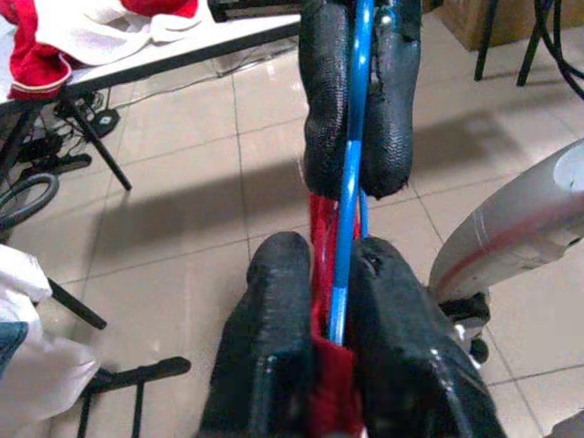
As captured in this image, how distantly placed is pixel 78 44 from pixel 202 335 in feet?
2.286

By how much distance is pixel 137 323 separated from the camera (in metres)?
1.006

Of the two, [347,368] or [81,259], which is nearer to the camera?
[347,368]

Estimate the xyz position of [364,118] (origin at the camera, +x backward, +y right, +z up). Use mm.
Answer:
(-86, 16, 24)

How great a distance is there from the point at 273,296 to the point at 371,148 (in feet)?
0.134

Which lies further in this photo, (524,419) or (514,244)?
(524,419)

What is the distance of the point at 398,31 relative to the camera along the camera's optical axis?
3.59 inches

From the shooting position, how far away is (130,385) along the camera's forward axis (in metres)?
0.928

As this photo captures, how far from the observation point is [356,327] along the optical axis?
0.238ft

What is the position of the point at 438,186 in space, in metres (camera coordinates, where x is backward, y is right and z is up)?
(-1.088, 0.425, 0.102)

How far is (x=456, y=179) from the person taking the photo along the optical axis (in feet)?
3.572

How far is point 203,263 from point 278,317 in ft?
3.360

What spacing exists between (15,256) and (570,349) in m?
1.079

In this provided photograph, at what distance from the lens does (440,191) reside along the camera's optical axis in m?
1.075

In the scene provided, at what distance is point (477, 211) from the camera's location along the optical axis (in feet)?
1.532

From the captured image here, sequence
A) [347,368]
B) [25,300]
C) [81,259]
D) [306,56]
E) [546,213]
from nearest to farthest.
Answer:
1. [347,368]
2. [306,56]
3. [546,213]
4. [25,300]
5. [81,259]

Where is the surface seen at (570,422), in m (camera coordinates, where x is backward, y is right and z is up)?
(-0.305, 0.228, -0.165)

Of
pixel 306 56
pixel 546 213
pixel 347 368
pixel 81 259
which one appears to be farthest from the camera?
pixel 81 259

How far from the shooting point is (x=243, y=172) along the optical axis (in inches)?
47.48

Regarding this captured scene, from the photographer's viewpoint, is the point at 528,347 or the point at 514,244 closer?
the point at 514,244

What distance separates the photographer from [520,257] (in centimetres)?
42.7

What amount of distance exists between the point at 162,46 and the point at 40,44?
0.483 feet
